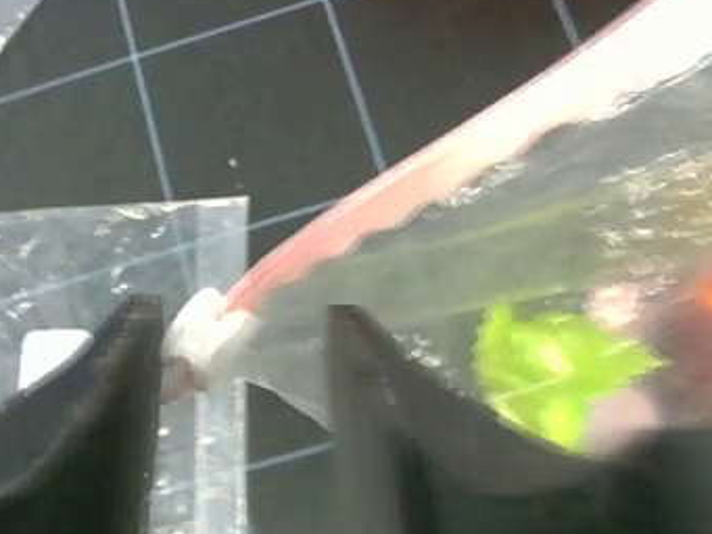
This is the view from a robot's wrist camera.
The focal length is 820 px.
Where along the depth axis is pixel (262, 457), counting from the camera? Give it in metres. Depth: 0.37 metres.
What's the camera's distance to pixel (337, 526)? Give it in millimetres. About 361 millimetres.
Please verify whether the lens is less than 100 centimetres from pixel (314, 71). yes
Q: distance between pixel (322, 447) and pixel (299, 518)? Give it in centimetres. Around 3 centimetres.
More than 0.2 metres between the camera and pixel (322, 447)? yes
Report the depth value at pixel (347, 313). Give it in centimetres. The camera is 14 centimetres from pixel (347, 313).
